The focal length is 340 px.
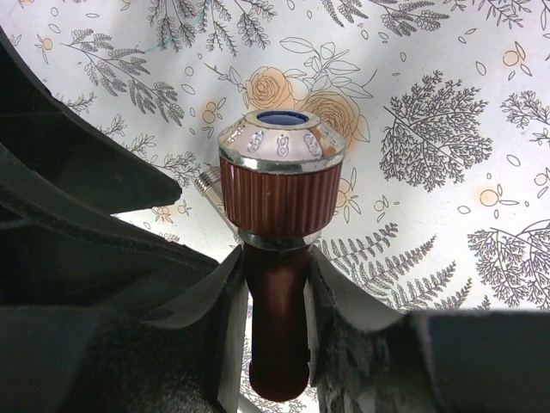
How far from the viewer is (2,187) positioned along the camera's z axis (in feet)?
0.245

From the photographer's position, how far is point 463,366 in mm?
31

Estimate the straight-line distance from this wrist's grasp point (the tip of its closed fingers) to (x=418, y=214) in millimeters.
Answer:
91

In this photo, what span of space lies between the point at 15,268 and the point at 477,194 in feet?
0.669

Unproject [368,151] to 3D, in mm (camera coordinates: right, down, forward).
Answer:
(52, -34, 193)

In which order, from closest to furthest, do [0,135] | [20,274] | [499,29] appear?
1. [20,274]
2. [0,135]
3. [499,29]

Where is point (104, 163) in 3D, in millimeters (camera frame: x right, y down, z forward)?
(-89, -24, 172)

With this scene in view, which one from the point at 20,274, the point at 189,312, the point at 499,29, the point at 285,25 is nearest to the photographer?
the point at 189,312

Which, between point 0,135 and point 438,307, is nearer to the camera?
point 0,135

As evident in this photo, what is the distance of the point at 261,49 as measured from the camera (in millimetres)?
202

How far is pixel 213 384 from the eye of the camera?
0.069 meters

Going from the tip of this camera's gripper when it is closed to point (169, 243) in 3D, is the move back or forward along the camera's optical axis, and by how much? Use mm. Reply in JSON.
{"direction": "back", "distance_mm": 22}

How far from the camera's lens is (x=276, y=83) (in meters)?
0.202

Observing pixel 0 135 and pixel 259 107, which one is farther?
pixel 259 107

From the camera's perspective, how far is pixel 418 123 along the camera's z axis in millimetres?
184

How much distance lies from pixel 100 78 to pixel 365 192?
0.648 feet

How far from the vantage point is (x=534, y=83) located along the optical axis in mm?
169

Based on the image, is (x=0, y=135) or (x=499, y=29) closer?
(x=0, y=135)

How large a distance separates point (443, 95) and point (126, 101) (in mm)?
200

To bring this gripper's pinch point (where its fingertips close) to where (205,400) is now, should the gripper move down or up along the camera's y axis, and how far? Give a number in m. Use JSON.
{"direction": "down", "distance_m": 0.021}

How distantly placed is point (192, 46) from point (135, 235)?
15.1 cm

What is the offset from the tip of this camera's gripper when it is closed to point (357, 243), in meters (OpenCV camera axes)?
(0.048, 0.001, 0.051)

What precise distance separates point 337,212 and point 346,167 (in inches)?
1.06

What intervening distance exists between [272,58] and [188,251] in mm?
130

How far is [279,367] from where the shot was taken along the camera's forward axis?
0.361ft

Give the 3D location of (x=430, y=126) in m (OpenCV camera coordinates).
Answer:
(0.083, -0.046, 0.183)

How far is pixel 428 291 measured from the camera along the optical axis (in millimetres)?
193
